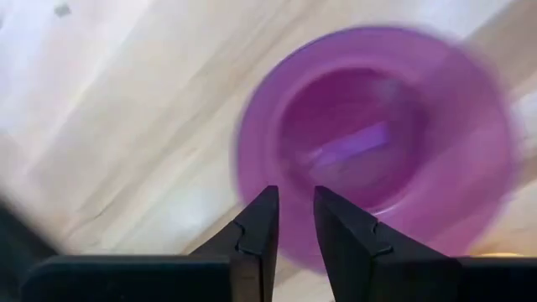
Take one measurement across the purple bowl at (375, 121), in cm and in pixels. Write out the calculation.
True size ≈ 16.3 cm
Opposite edges: (236, 162), (510, 129)
Size in pixels = √((510 − 236)² + (162 − 129)²) = 276 px
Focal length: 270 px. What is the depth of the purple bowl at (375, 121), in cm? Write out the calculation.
Depth = focal length × true size ÷ size in pixels = 270 × 16.3 ÷ 276 = 15.9 cm
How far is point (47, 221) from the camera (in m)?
0.230
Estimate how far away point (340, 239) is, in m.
0.072
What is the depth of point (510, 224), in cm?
16.6
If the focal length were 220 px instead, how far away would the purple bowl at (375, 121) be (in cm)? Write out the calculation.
Depth = focal length × true size ÷ size in pixels = 220 × 16.3 ÷ 276 = 13.0 cm
